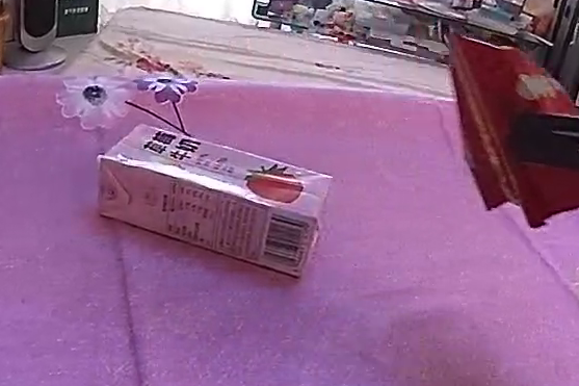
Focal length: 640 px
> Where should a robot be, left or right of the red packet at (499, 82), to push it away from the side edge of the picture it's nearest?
Right
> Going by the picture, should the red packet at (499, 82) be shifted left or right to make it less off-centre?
Left
